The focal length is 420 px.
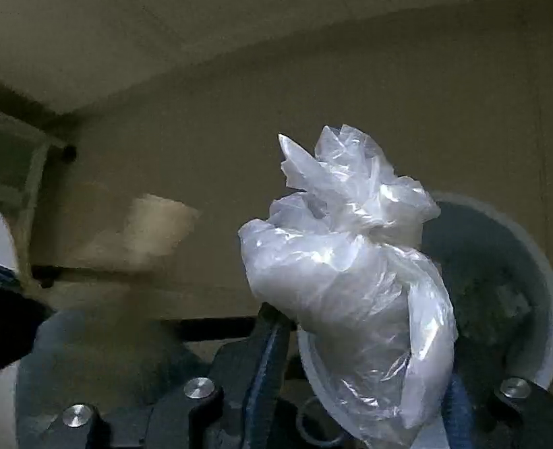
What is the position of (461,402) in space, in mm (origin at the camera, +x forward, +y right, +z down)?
(78, 38, 39)

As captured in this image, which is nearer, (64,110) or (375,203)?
(375,203)

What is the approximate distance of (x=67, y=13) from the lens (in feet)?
2.243

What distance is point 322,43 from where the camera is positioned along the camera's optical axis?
0.745 m

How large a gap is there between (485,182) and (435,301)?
0.541 m

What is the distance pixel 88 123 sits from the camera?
117.6cm

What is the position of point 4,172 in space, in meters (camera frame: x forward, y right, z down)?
(1.067, -0.838, -0.144)

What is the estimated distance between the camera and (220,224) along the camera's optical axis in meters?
0.798

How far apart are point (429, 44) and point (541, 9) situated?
0.708 ft

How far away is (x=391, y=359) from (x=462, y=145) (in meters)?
0.572

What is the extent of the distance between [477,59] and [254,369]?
673 mm

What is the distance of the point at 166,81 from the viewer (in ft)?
3.125

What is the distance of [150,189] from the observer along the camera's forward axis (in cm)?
93.6

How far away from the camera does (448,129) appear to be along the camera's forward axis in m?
0.602

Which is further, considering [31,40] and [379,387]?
[31,40]

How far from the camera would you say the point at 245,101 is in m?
0.828

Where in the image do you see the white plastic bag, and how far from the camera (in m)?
(355, 290), 0.097 m

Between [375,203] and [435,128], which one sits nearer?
[375,203]
